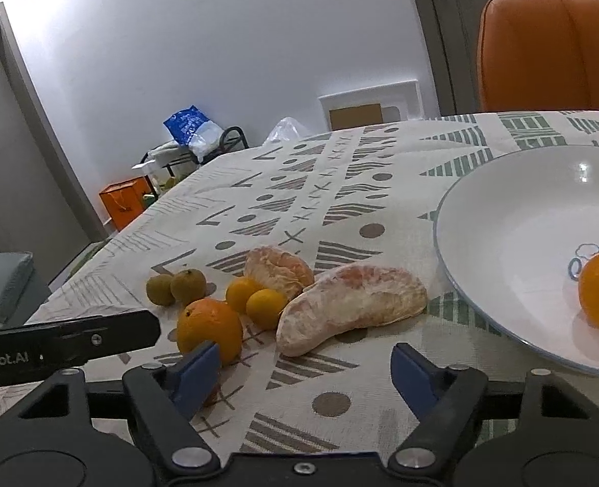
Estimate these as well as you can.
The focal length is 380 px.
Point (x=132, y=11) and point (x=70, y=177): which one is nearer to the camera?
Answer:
point (x=132, y=11)
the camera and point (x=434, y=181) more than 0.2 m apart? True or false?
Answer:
true
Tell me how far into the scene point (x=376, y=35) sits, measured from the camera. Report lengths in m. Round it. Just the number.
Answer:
1.5
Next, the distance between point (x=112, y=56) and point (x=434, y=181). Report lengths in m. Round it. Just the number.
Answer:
2.3
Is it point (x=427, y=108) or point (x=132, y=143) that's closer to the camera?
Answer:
point (x=427, y=108)
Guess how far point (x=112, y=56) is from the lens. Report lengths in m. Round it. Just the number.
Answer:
1.9
